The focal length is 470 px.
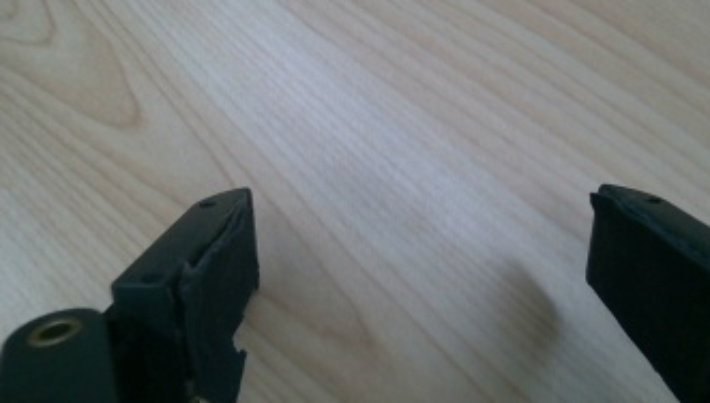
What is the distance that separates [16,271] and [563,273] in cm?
13.3

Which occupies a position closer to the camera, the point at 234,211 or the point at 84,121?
the point at 234,211

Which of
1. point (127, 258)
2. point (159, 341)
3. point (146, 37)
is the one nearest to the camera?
point (159, 341)

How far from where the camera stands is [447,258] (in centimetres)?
12.0

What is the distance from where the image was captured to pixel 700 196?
130 mm

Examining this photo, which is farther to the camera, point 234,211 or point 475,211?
point 475,211

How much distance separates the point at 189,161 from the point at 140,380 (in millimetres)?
71

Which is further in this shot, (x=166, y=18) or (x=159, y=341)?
(x=166, y=18)

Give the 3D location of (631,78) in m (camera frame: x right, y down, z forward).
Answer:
(0.090, -0.040, 0.144)

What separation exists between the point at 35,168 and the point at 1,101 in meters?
0.024

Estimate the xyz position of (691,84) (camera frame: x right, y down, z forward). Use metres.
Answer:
(0.111, -0.039, 0.145)

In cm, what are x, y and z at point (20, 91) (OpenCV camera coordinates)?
(-9.0, -3.0, 13.0)

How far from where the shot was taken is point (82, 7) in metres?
0.141

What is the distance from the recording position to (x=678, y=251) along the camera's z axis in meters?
0.068

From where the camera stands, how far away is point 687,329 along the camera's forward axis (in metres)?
0.067

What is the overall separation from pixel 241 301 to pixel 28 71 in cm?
10.0

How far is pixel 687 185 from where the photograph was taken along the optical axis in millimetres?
132

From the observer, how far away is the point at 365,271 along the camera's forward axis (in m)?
0.118

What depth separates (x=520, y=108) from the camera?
137 mm

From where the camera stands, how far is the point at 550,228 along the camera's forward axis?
124mm

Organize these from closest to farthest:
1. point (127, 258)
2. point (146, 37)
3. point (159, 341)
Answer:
point (159, 341)
point (127, 258)
point (146, 37)

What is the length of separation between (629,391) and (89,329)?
0.116 metres

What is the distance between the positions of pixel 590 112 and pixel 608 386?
0.257 feet
